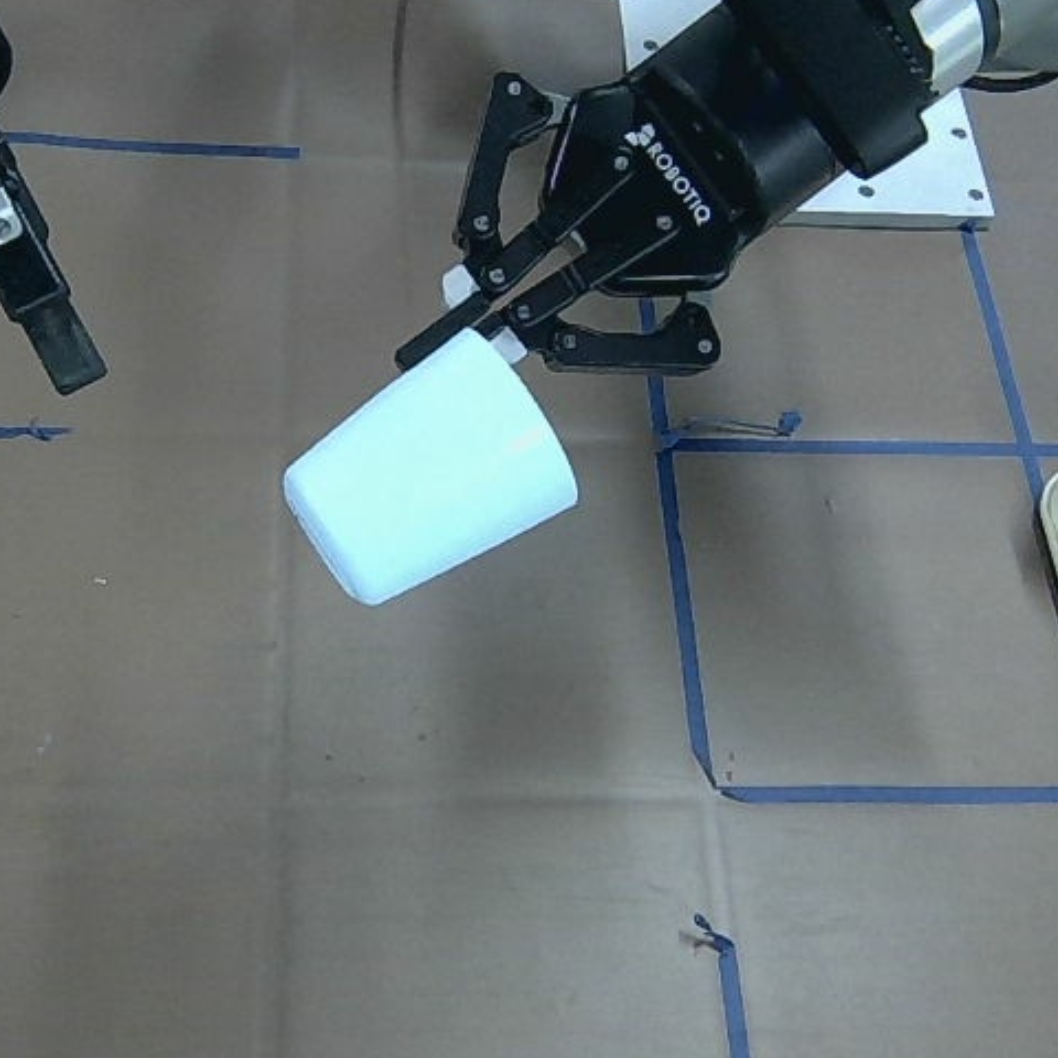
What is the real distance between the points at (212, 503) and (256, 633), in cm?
9.4
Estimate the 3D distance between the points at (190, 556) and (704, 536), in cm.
31.6
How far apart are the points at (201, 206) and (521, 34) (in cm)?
28.1
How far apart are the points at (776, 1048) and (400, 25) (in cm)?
76.5
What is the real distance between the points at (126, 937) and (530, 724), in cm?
25.4
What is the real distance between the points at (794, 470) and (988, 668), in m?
0.170
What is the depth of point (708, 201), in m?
0.541
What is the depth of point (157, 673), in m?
0.884
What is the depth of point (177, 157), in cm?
108.4
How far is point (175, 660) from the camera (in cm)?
88.9
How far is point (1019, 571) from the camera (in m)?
0.946
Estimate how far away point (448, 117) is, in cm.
110.8
